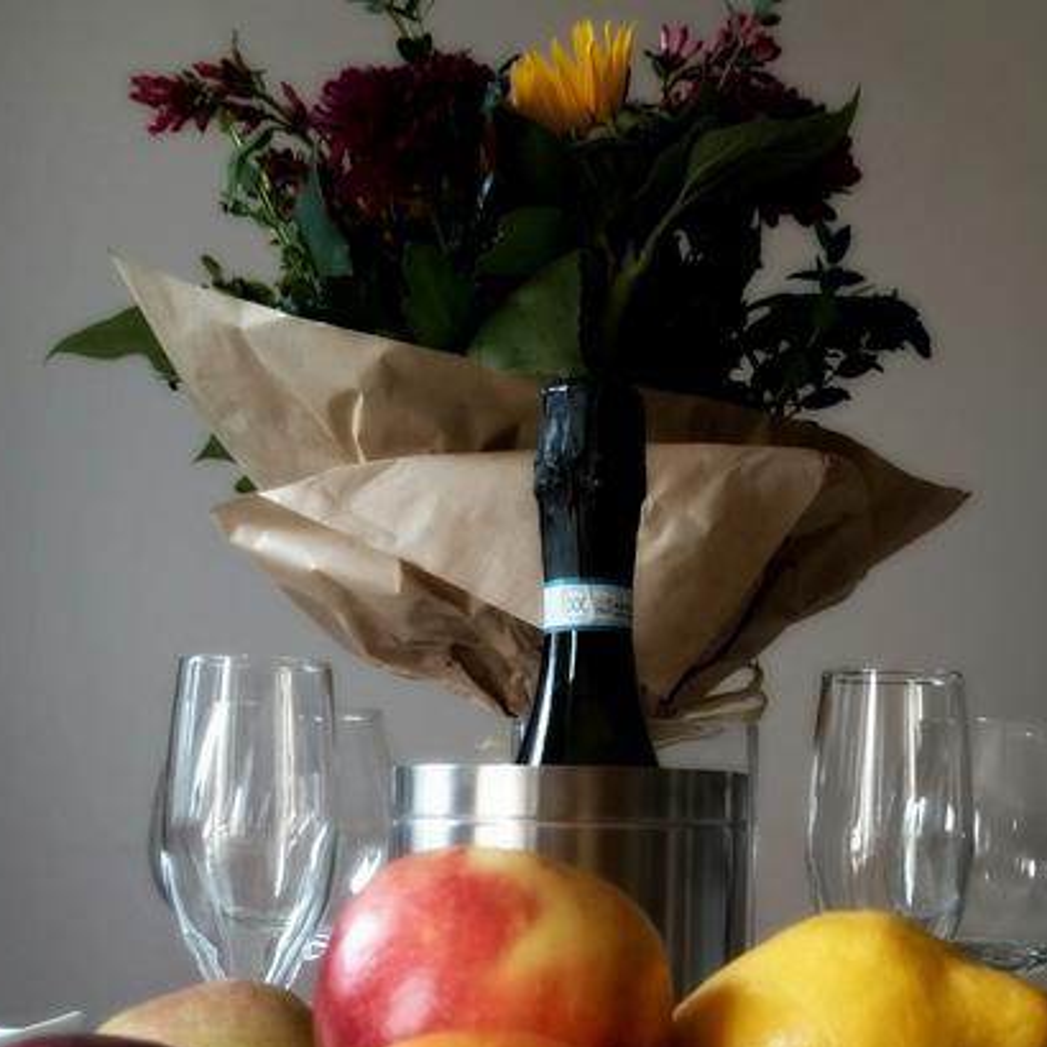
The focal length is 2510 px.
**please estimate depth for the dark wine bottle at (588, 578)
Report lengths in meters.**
It's 0.861 meters away.

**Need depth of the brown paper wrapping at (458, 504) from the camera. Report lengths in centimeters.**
About 100.2 centimeters from the camera.

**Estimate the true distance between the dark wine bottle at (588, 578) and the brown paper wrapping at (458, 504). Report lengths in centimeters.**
It comes to 15.7 centimeters.

